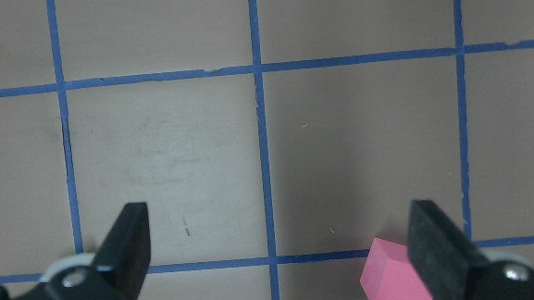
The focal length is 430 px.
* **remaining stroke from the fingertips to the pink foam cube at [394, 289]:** 28 centimeters
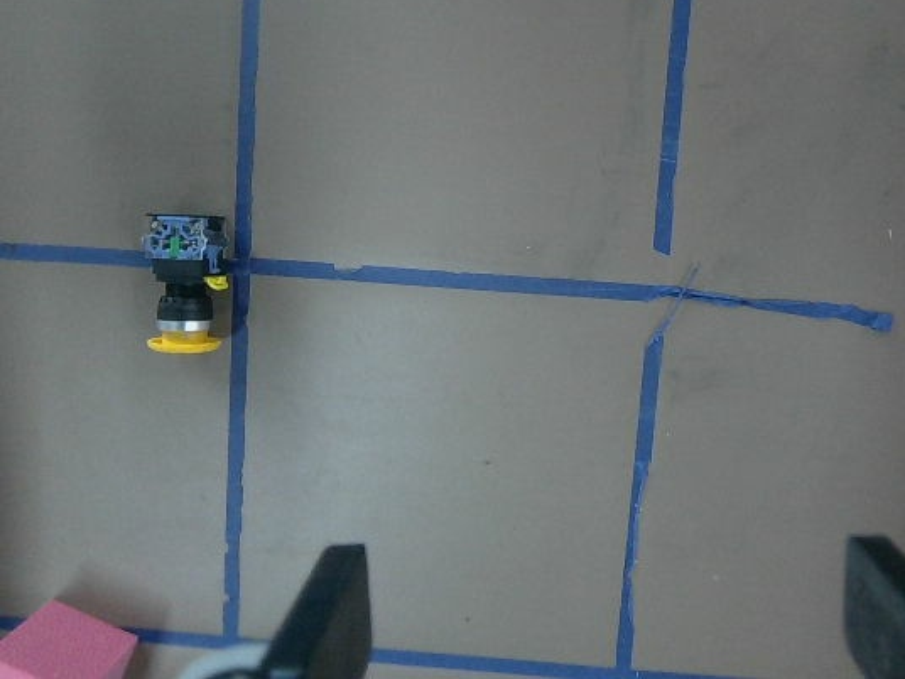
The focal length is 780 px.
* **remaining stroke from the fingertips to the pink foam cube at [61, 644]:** 28 centimeters
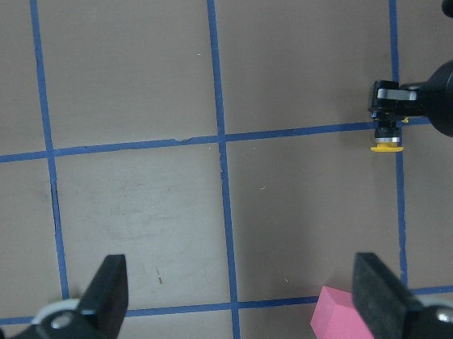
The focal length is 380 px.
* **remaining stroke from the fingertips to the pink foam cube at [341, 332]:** 28 centimeters
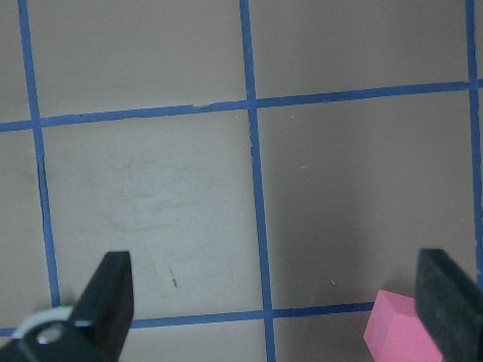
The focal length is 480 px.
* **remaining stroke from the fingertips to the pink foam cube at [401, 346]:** 28 centimeters
